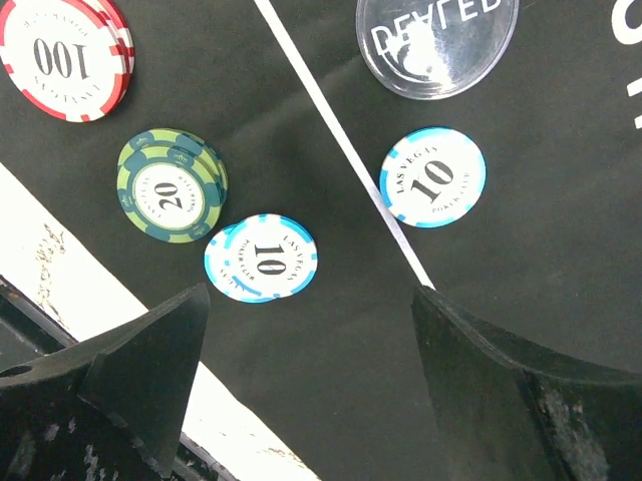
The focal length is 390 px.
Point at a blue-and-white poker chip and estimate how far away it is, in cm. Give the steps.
Position in the image: (433, 172)
Opposite edges: (384, 201), (481, 153)
Size in the image = sqrt((481 - 384)^2 + (201 - 153)^2) = 108 px
True size: about 4.0 cm
Depth = focal length * true size / size in the image = 390 * 4.0 / 108 = 14.4 cm
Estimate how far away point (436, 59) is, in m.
0.130
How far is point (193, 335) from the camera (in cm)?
13.2
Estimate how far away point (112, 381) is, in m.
0.083
